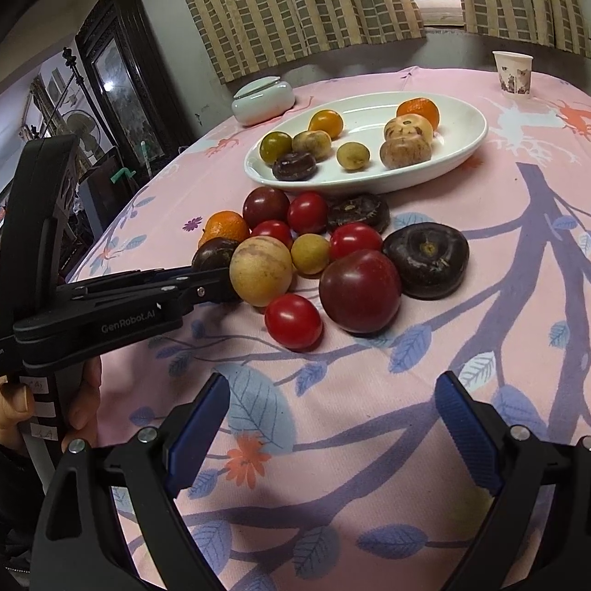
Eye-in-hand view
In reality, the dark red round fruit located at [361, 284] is 39 millimetres wide.
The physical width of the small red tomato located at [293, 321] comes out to 31 millimetres.
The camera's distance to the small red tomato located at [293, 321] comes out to 137 millimetres.
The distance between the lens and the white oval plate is 234 millimetres.
